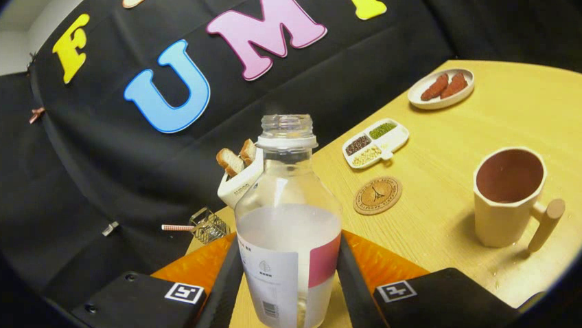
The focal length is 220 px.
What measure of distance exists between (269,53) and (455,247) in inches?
29.31

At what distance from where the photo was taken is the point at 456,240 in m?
0.210

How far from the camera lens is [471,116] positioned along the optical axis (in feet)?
1.223

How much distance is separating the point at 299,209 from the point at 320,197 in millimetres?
14

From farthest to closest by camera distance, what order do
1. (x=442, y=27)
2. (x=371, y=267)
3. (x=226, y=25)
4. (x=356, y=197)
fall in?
(x=442, y=27) > (x=226, y=25) > (x=356, y=197) > (x=371, y=267)

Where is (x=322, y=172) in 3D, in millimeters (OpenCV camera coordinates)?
(81, 25, 570)

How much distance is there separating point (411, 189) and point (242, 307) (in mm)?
366

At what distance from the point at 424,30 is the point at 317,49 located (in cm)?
54.6

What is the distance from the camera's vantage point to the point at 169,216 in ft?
2.567

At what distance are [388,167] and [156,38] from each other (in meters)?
0.855

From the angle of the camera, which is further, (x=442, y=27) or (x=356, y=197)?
(x=442, y=27)

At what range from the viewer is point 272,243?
0.104 metres

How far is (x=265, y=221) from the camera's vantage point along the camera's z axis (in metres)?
0.107

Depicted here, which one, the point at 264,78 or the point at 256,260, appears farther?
the point at 264,78

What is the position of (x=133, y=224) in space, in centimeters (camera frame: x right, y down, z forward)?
(-67.9, 32.3, 77.1)

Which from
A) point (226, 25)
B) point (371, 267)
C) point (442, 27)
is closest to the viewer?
point (371, 267)

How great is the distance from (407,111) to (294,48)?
430 millimetres

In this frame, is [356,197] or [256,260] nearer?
[256,260]

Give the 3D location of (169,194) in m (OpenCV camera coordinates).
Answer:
(-0.452, 0.140, 0.753)

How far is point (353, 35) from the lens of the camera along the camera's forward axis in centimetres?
66.2

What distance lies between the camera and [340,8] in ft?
2.030

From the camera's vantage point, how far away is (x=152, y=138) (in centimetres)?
67.9

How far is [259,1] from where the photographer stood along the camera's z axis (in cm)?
57.3
